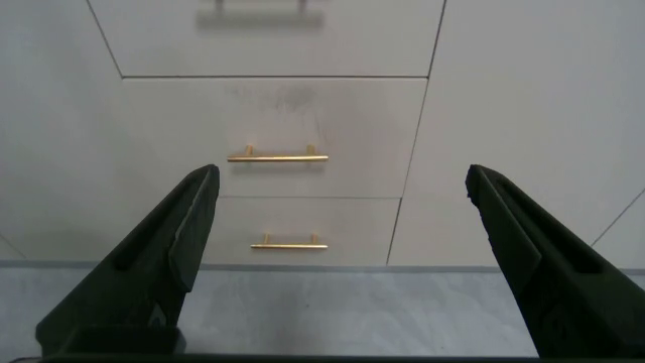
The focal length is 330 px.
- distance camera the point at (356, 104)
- 46.9 centimeters.
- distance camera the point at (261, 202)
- 61.5 centimeters.
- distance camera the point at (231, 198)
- 60.8 centimeters.
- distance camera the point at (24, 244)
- 74.1 centimeters.
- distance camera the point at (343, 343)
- 69.0 centimeters.
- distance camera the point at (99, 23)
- 39.1 centimeters.
